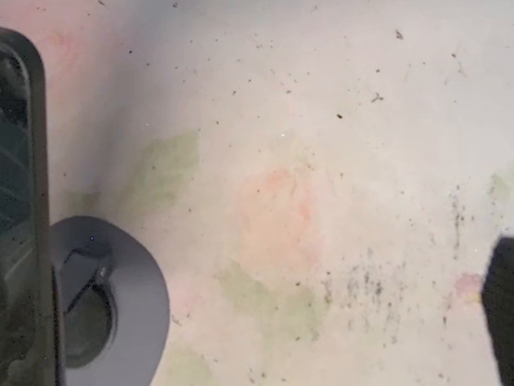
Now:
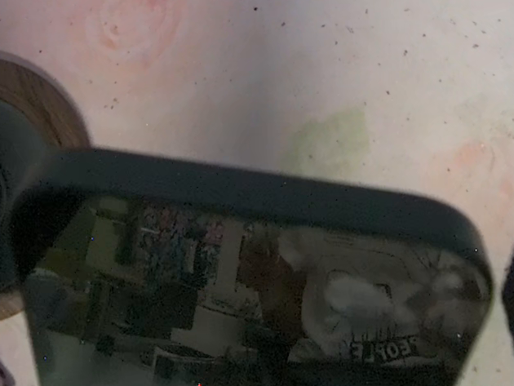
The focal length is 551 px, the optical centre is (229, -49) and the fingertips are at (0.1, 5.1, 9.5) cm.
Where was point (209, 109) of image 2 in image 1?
[86, 124]
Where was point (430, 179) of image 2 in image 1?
[241, 197]
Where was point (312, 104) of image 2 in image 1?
[160, 126]
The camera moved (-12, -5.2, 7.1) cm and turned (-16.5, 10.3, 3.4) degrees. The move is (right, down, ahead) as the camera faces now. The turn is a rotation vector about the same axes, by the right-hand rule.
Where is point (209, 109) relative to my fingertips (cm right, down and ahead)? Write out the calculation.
Same point in image 1: (86, 124)
Lens distortion: small
Without the rotation = (86, 124) rotated by (16.5, -10.3, -3.4) degrees = (-10, -24)
Disparity in x = -10 - 209 = -219 px
Pixels from centre = -10 - 229 = -239 px
Depth = (focal length · move right - pixels from centre · move ahead) / disparity = (551 · (-12) - (-239) · 7.1) / (-219) = (-6612 - (-1696.9)) / (-219) = -4915.1 / (-219) = 22.4 cm
Right of the camera ≈ -0.8 cm
Down from the camera ≈ 6.0 cm
Offset = (right, down, depth) - fingertips = (-0.8, 6.0, 22.4) - (0.1, 5.1, 9.5) = (-0.9, 0.9, 12.9) cm
Between the fingers? no
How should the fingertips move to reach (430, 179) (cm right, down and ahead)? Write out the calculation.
Same point in image 1: (241, 197)
Lens distortion: small
Without the rotation = (241, 197) rotated by (16.5, -10.3, -3.4) degrees = (153, 27)
Disparity in x = 153 - 430 = -277 px
Pixels from centre = 153 - 229 = -76 px
Depth = (focal length · move right - pixels from centre · move ahead) / disparity = (551 · (-12) - (-76) · 7.1) / (-277) = (-6612 - (-539.6)) / (-277) = -6072.4 / (-277) = 21.9 cm
Right of the camera ≈ 8.0 cm
Down from the camera ≈ 8.4 cm
Offset = (right, down, depth) - fingertips = (8.0, 8.4, 21.9) - (0.1, 5.1, 9.5) = (7.9, 3.3, 12.4) cm
Between the fingers? no
